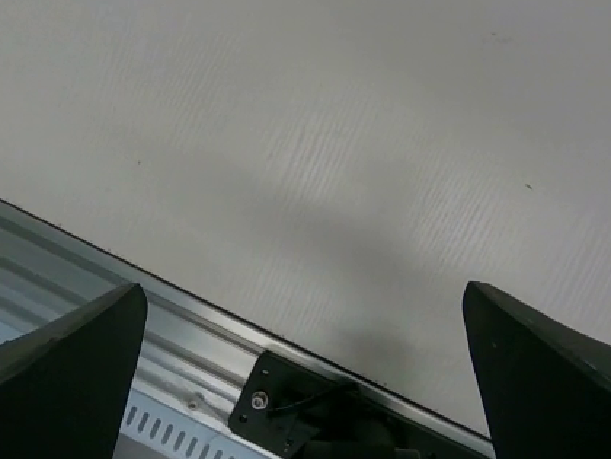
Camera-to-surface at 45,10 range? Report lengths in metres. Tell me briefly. Approximately 0.439m.
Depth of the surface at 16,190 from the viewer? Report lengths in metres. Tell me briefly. 0.453m from the camera.
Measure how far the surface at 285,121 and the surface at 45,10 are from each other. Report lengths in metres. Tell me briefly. ~0.209m
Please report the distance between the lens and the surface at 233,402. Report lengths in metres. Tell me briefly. Estimated at 0.447m.
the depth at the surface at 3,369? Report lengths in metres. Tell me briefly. About 0.088m.
